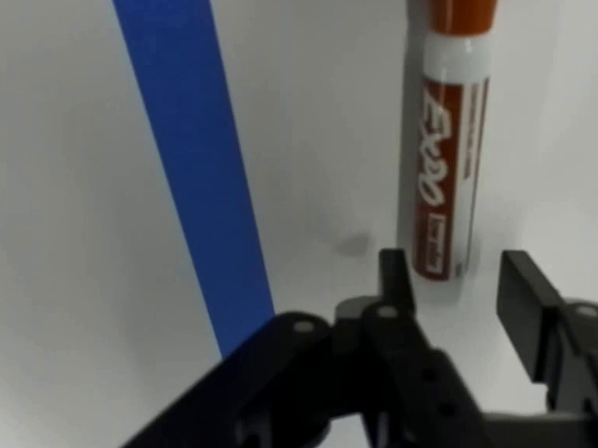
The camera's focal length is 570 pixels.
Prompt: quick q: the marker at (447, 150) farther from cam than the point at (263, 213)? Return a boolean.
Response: false

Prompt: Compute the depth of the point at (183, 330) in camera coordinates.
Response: 21.8 cm

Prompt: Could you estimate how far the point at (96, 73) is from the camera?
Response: 15.9 cm

